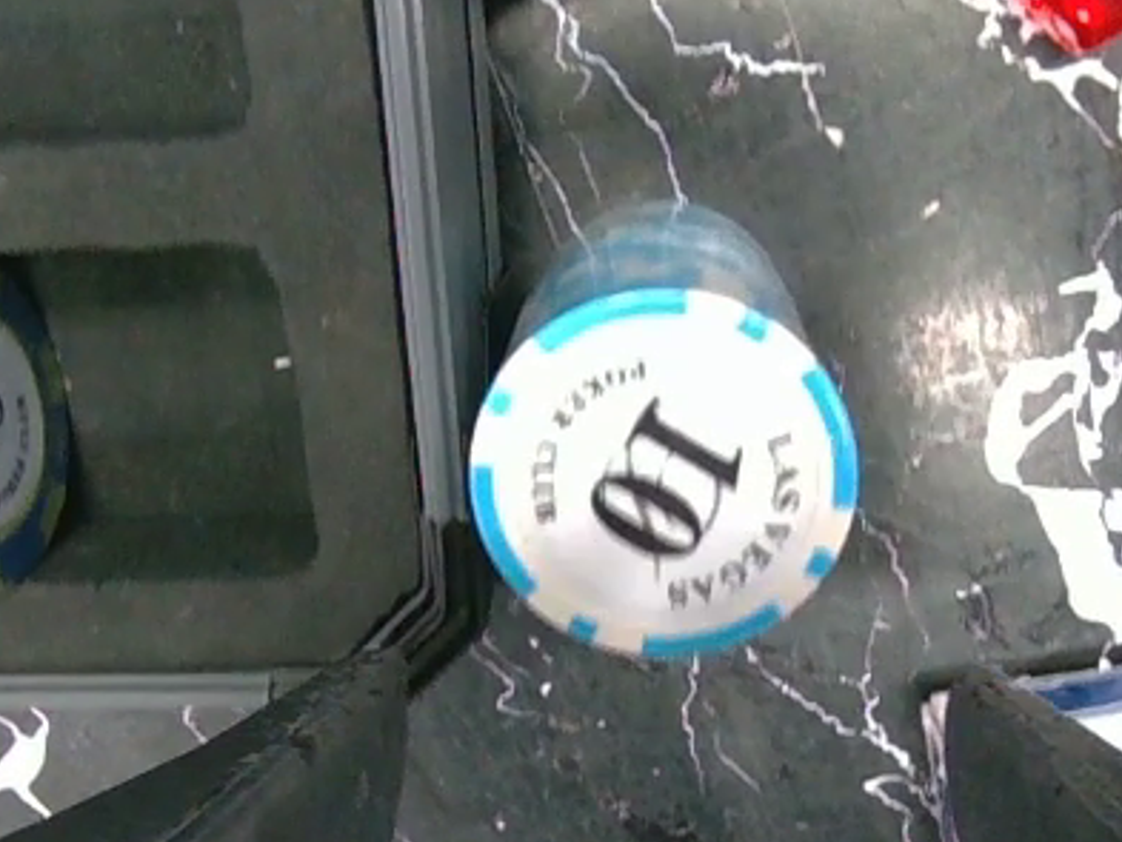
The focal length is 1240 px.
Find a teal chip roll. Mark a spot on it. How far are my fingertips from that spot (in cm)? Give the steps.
Where the fingertips would meet: pixel (668, 690), depth: about 14.9 cm
Teal chip roll: pixel (658, 458), depth: about 12.6 cm
Forward = object depth - fingertip depth = 12.6 - 14.9 = -2.3 cm
Right of the fingertips: about -0.1 cm
Down from the fingertips: about -2.6 cm
Distance = sqrt(forward^2 + right^2 + down^2) = sqrt((-2.3)^2 + (-0.1)^2 + (-2.6)^2) = 3.5 cm
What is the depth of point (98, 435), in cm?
16.3
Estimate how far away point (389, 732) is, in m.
0.140
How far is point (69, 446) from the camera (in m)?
0.164
